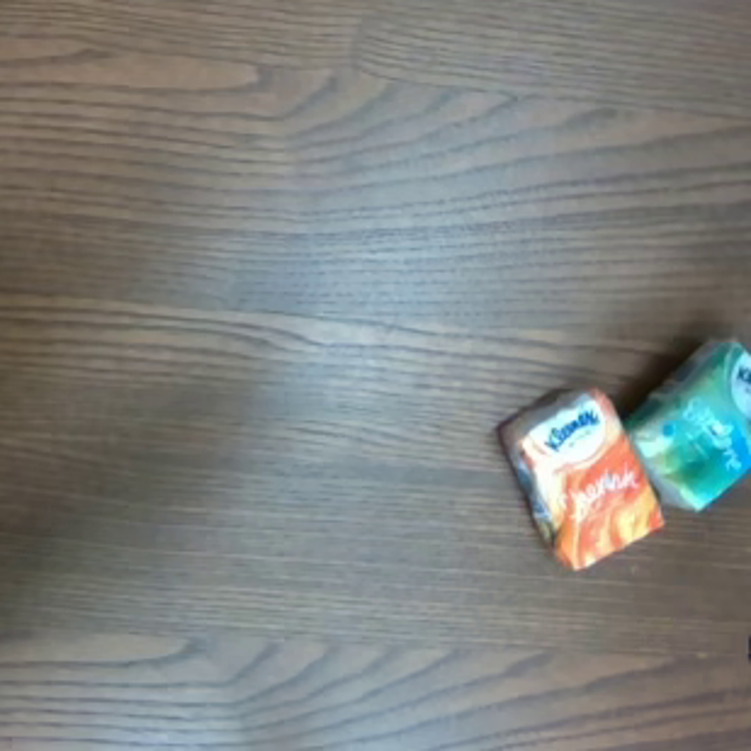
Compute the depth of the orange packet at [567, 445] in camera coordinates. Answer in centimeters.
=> 37.6 centimeters
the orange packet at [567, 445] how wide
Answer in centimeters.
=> 5.5 centimeters
